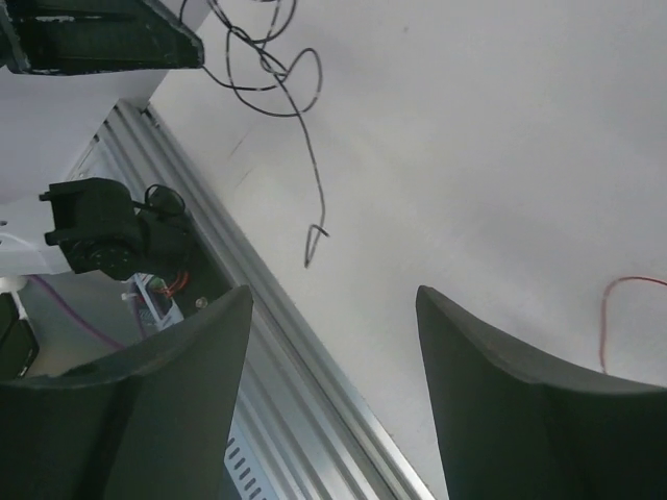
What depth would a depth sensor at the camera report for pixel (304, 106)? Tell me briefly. I'd estimate 44.6 centimeters.
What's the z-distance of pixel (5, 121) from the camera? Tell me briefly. I'd say 56.6 centimeters.
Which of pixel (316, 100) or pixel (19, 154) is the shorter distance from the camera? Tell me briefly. Pixel (316, 100) is closer to the camera.
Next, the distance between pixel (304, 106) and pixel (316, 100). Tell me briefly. I get 1.5 centimeters.
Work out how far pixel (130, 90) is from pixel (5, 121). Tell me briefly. approx 17.3 centimeters
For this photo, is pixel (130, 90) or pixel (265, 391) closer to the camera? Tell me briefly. It's pixel (265, 391).
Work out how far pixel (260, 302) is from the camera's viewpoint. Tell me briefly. 42.9 centimeters or so.
